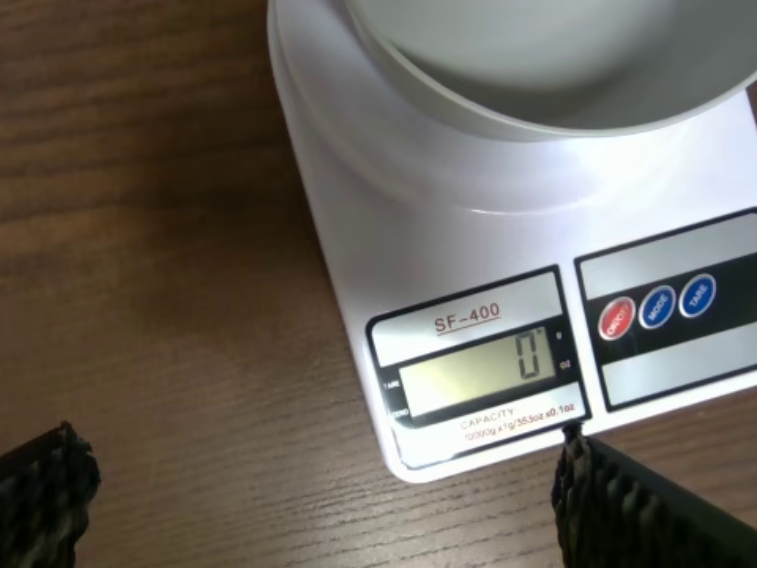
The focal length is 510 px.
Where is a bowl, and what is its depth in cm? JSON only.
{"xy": [562, 71], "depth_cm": 15.7}
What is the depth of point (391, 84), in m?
0.146
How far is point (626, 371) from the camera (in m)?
0.175
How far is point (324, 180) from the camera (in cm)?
16.8
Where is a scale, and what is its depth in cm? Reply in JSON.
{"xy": [341, 237], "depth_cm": 16.8}
